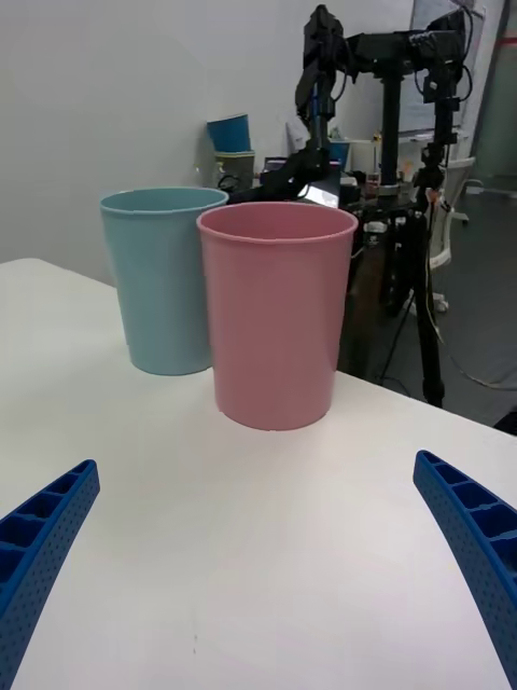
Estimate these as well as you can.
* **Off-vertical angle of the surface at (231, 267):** 3°
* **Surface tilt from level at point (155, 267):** 88°
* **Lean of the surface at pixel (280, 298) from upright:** 2°
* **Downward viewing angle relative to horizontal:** 30°
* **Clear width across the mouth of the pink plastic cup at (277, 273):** 15 cm
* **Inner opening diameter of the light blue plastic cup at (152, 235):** 15 cm
